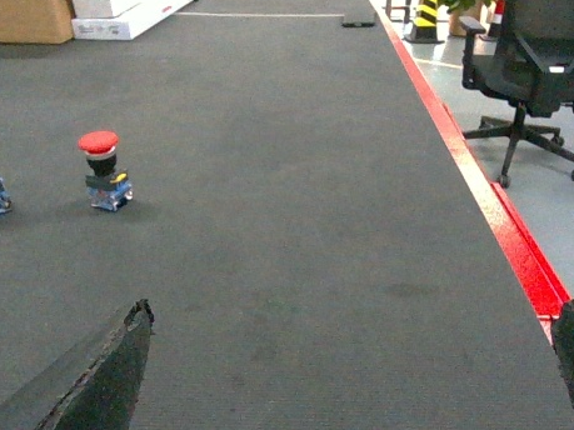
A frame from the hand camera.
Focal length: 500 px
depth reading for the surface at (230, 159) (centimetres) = 66
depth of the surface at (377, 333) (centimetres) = 39
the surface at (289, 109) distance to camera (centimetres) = 81
